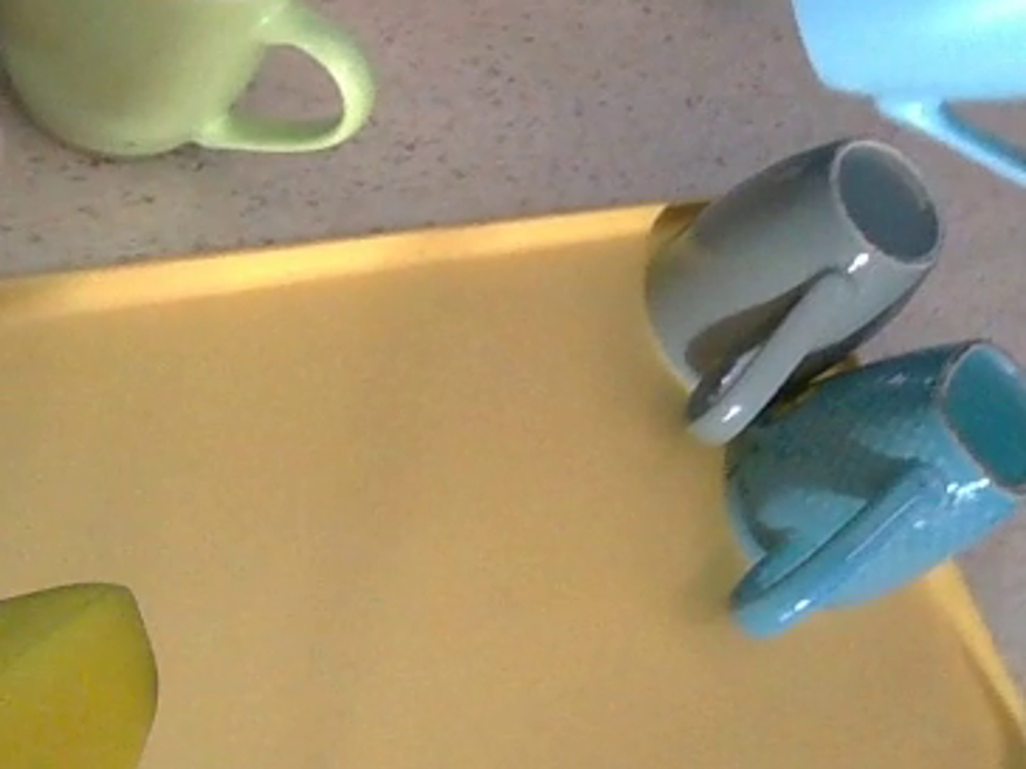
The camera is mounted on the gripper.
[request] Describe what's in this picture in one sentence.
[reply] A grey mug and a teal mug lie tilted at the edge of a yellow tray on a speckled surface, with a green mug and a light blue item with a handle nearby and part of a yellow-green object at the lower left.
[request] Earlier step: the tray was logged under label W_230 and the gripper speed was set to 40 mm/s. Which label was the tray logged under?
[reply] The tray was logged under label W_230.
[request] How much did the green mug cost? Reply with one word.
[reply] Unknown
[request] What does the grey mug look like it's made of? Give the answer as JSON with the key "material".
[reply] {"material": "ceramic"}
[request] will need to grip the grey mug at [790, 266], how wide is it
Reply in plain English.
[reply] The real-world width of the grey mug at [790, 266] is close to 7.4 cm.
